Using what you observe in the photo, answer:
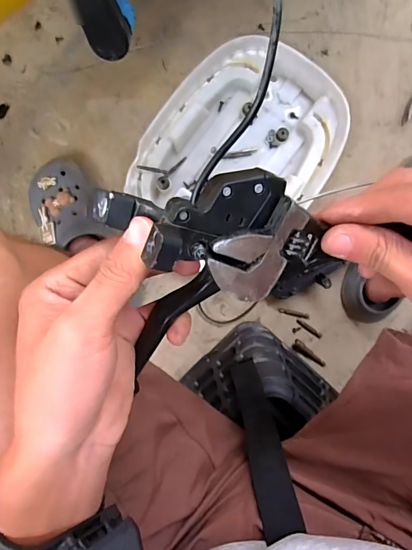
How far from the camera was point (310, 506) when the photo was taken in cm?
31.4

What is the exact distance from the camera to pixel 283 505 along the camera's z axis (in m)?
0.315

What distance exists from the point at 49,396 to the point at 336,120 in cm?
59.9

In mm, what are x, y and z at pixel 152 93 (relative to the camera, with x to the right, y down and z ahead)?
(-89, -303, 665)

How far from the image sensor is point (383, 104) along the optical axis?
652 millimetres

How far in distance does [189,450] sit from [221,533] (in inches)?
2.79

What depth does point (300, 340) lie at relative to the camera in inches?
26.08

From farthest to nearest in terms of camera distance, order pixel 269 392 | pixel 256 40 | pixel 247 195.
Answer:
pixel 256 40
pixel 269 392
pixel 247 195

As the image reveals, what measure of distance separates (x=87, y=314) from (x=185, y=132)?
0.516m

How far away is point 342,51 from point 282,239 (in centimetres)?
60.7

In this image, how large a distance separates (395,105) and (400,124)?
0.105 feet

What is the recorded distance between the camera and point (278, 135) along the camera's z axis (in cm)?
64.4

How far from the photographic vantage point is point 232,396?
0.482m

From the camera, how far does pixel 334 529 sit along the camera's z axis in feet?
0.996

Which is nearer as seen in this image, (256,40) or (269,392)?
(269,392)

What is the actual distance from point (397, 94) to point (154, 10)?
42.1 centimetres

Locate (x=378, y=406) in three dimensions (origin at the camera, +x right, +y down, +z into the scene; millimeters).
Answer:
(146, 111, 337)

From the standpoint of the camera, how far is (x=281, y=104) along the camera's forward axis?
0.649m

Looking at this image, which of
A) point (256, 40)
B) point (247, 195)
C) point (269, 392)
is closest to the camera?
point (247, 195)

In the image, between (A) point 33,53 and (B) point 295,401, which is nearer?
(B) point 295,401

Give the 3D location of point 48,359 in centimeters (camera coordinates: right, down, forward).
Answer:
(-7.0, 3.8, 17.8)

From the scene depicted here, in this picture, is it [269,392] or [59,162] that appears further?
[59,162]

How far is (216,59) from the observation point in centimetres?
62.5
